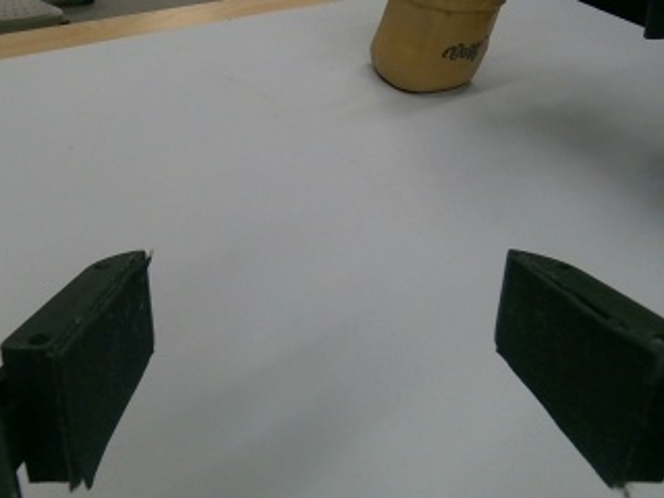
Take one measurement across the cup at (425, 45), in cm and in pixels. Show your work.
Physical size ≈ 8.1 cm
Edge pixels: (372, 45), (486, 45)
Apparent size = 486 - 372 = 114 px
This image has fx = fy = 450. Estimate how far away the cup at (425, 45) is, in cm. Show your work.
Distance from the camera = focal length × physical size / apparent size = 450 × 8.1 / 114 = 32.0 cm
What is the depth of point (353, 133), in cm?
29.8
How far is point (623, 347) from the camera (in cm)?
6.6
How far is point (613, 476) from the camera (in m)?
0.069
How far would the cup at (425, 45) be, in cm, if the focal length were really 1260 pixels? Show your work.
Distance from the camera = focal length × physical size / apparent size = 1260 × 8.1 / 114 = 89.5 cm
